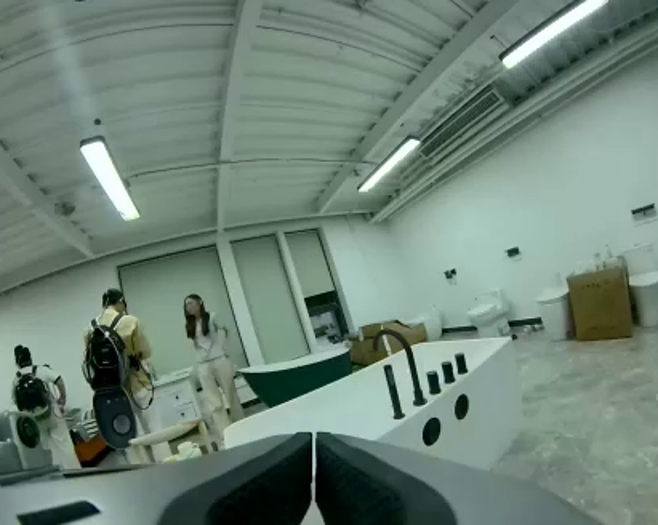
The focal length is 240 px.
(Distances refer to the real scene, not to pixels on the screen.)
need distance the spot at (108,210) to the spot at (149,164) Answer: Roughly 91 cm.
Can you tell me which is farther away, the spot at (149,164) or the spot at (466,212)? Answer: The spot at (466,212).
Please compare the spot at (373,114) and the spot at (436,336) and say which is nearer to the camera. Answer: The spot at (373,114).
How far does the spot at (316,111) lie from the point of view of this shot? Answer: Roughly 234 cm.
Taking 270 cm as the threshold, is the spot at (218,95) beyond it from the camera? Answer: No.
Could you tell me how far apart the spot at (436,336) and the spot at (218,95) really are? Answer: Roughly 435 cm.
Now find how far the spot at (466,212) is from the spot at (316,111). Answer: Roughly 268 cm.
